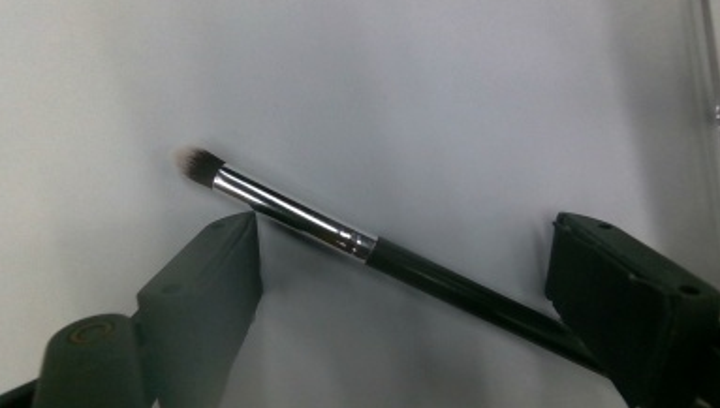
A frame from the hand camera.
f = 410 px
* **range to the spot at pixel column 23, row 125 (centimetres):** 10
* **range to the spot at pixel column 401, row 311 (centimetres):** 10
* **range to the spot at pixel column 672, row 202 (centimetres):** 10
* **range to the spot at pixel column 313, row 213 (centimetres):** 10
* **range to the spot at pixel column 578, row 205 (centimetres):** 10
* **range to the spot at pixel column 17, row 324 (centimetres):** 11
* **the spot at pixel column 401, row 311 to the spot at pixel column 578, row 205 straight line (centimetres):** 5
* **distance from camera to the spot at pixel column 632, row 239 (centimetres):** 7
